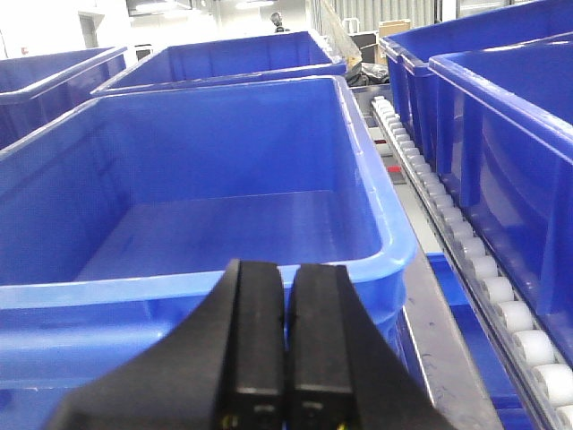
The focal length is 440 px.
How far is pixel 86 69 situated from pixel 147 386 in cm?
96.4

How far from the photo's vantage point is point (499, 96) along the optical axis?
39.2cm

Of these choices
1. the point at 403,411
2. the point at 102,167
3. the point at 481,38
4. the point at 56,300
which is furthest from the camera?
the point at 481,38

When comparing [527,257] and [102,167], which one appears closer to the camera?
[527,257]

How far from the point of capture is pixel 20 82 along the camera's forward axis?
3.339 ft

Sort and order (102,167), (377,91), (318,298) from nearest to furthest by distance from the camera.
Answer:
(318,298), (102,167), (377,91)

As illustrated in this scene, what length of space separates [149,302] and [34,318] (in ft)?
0.173

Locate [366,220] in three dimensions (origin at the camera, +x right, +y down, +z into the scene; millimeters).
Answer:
(56, 16, 274)

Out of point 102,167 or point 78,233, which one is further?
point 102,167

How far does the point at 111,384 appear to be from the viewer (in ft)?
0.208

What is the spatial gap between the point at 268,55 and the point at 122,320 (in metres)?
0.908

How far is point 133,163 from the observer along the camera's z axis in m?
0.614

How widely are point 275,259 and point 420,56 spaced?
621 mm

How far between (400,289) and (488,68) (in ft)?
1.603

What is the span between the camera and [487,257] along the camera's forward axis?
473mm

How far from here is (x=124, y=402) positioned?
59 millimetres

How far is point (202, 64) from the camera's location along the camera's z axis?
1028 millimetres

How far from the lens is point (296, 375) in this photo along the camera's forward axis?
0.256 feet

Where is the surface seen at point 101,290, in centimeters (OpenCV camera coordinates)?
(-7.8, 4.3, 19.8)

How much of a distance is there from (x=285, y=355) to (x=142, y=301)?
0.404 feet

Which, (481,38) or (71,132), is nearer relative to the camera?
(71,132)

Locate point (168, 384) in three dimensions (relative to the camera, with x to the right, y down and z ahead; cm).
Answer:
(-1.6, 2.8, 6.5)

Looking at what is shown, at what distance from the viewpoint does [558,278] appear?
0.344 meters
